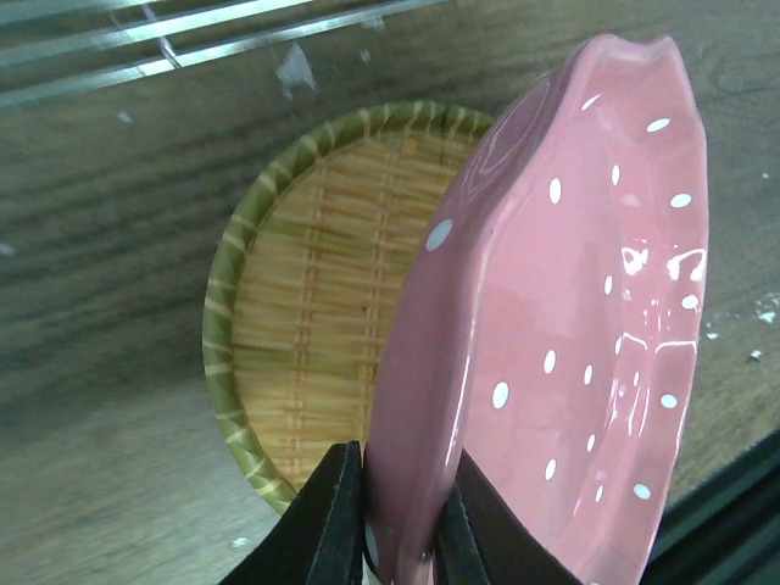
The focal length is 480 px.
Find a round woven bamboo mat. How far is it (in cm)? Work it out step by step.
Pixel: (322, 328)
Endpoints: (241, 471), (386, 105)
Size in the image = √((386 − 241)² + (471 − 105)²) = 394 px
True size ≈ 14.1 cm
Depth = focal length × true size / size in the image = 480 × 14.1 / 394 = 17.2 cm
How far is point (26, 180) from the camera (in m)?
0.158
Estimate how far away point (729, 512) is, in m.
0.263
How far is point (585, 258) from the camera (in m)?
0.143
